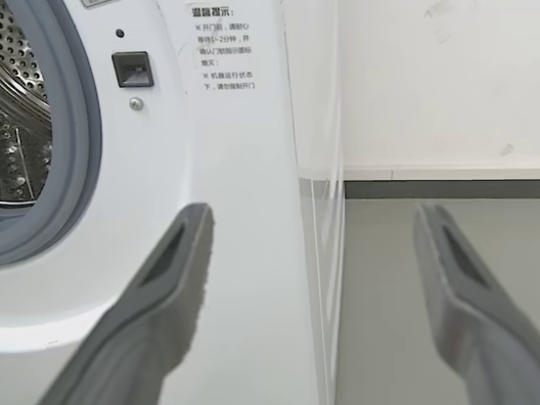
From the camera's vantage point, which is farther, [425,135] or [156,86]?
[425,135]

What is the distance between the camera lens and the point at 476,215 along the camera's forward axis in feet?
3.16

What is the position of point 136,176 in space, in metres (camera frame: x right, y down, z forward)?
(-0.096, -0.019, 0.370)

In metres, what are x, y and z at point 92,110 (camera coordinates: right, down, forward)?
(-0.120, -0.062, 0.348)

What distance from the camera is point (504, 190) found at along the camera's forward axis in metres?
0.98

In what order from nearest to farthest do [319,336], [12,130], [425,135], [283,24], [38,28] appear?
[283,24], [38,28], [319,336], [12,130], [425,135]

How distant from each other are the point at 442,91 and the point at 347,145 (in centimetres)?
20.6

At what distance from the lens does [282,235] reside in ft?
1.16

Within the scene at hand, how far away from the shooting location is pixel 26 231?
0.42 m

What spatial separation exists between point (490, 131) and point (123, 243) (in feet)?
2.46

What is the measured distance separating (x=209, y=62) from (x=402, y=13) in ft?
2.13

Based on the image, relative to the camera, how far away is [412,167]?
0.99 m

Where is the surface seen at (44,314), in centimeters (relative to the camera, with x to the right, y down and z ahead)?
(-20.4, 10.1, 47.3)

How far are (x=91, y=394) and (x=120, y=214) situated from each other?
13.20 inches

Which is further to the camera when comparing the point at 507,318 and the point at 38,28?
the point at 38,28

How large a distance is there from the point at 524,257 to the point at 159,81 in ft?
2.46

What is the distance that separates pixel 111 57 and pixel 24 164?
404 mm

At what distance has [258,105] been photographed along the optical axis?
301 millimetres

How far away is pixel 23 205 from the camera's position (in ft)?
1.70

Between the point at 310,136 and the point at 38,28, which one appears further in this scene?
the point at 310,136

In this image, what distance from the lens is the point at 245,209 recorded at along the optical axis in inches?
13.60

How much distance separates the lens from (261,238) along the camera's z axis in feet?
1.17

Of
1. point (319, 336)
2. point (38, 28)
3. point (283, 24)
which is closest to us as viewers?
point (283, 24)
